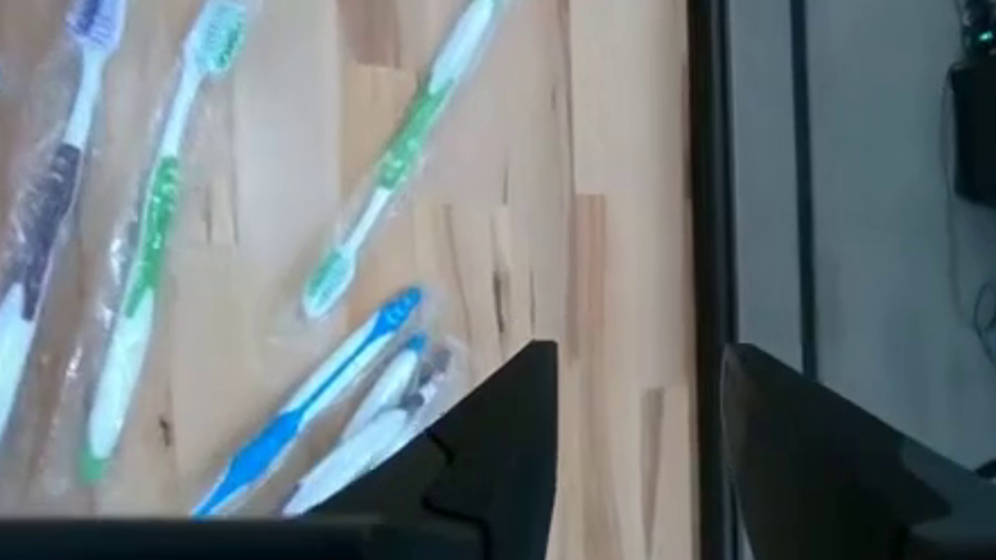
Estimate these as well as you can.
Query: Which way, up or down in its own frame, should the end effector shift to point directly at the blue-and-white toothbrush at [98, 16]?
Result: Shift up.
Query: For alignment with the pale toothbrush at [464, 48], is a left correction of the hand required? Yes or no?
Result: yes
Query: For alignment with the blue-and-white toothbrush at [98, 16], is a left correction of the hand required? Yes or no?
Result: yes
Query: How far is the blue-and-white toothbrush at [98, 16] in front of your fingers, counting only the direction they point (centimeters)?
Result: About 16.8 centimeters along the axis.
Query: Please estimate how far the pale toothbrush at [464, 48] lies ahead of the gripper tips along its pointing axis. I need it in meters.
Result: Still 0.269 meters.
